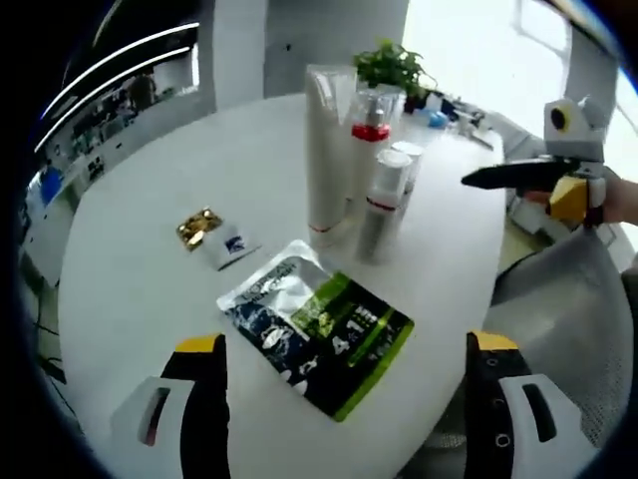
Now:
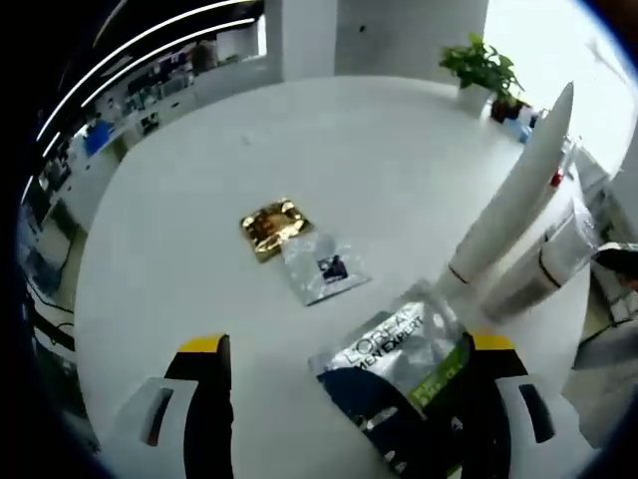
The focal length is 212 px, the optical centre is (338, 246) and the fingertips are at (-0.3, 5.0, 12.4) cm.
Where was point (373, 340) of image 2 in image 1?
[261, 284]
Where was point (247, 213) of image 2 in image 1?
[181, 222]
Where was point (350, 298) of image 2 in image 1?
[246, 260]
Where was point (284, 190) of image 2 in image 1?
[208, 199]
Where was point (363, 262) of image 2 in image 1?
[256, 237]
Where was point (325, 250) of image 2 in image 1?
[230, 234]
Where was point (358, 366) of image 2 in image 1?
[250, 301]
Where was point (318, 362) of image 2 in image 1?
[224, 304]
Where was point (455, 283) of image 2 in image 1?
[316, 234]
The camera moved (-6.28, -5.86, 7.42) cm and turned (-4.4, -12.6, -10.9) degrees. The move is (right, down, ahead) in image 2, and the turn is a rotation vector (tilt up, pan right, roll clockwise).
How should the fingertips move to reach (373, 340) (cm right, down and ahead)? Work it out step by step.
Same point in image 1: (261, 284)
Lens distortion: too large to triangulate
Depth by eye ≈ 14.4 cm
Right of the camera ≈ 2.5 cm
Down from the camera ≈ 7.0 cm
Offset = (right, down, depth) − fingertips = (2.5, 7.0, 14.4) − (-0.3, 5.0, 12.4) = (2.8, 2.0, 2.0) cm
Would closing now pinch that exact spot? no
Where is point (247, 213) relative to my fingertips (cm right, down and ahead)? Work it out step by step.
Same point in image 1: (181, 222)
Lens distortion: too large to triangulate
Depth by eye ≈ 22.0 cm
Right of the camera ≈ -10.2 cm
Down from the camera ≈ -3.7 cm
Offset = (right, down, depth) − fingertips = (-10.2, -3.7, 22.0) − (-0.3, 5.0, 12.4) = (-9.9, -8.7, 9.6) cm
Would closing now pinch that exact spot? no
